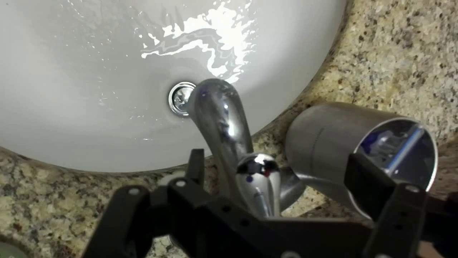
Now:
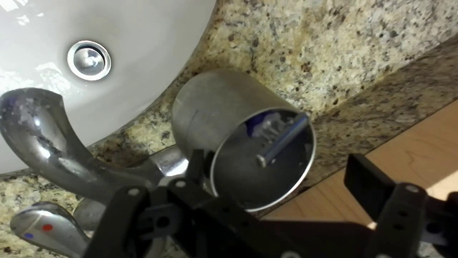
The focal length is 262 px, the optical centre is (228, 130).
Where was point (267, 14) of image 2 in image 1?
[369, 68]
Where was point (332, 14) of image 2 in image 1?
[416, 76]
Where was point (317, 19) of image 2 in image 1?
[404, 78]
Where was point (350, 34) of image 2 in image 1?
[428, 95]
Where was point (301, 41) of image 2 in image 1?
[391, 93]
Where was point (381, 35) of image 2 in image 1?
[452, 100]
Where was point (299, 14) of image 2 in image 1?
[391, 71]
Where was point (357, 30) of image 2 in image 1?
[434, 93]
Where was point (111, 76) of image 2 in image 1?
hidden
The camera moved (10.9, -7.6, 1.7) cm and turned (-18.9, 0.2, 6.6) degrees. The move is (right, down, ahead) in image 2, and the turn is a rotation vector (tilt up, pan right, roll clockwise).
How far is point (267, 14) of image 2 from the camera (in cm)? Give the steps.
In image 1: (369, 68)
Lens distortion: small
Without the rotation = (369, 68) rotated by (18.9, -0.2, -6.6) degrees = (376, -54)
Shift in x = 376 − 267 = 109 px
Pixels from centre = 376 − 228 = 148 px
Depth = (focal length × move right − pixels from centre × move ahead) / shift = (262 × 10.9 − 148 × 1.7) / 109 = (2855.8 − 251.6) / 109 = 2604.2 / 109 = 23.9 cm
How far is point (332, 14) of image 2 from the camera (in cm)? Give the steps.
In image 1: (416, 76)
Lens distortion: small
Without the rotation = (416, 76) rotated by (18.9, -0.2, -6.6) degrees = (429, -50)
Shift in x = 429 − 332 = 97 px
Pixels from centre = 429 − 228 = 201 px
Depth = (focal length × move right − pixels from centre × move ahead) / shift = (262 × 10.9 − 201 × 1.7) / 97 = (2855.8 − 341.7) / 97 = 2514.1 / 97 = 25.9 cm
